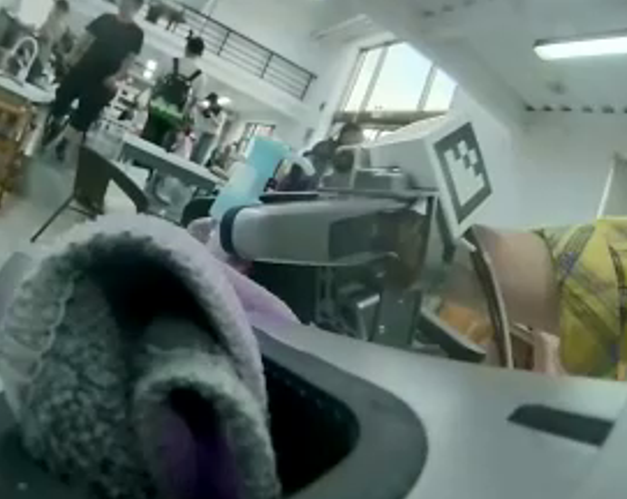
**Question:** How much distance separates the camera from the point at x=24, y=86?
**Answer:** 156cm

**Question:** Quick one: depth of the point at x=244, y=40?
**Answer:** 483cm

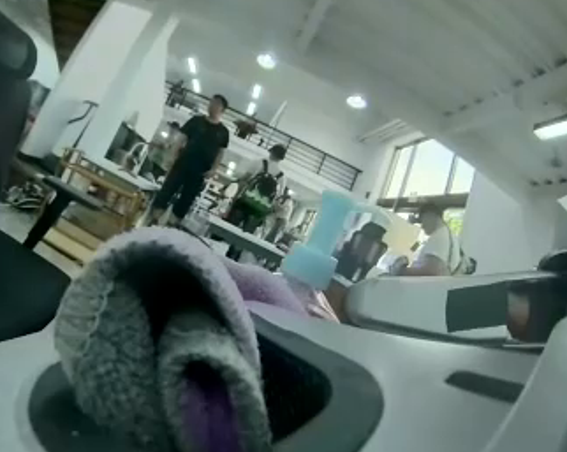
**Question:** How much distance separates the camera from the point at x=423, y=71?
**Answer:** 246cm

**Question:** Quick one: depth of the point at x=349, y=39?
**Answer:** 237cm

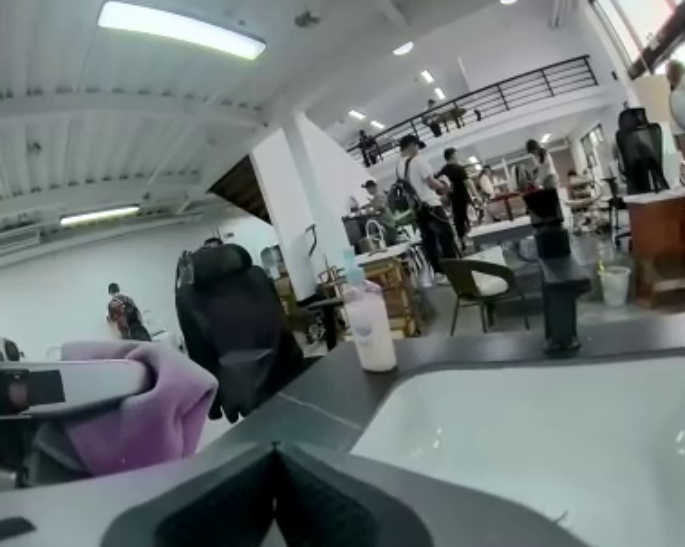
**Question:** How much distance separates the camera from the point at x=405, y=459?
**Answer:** 23cm

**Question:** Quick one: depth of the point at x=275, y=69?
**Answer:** 253cm

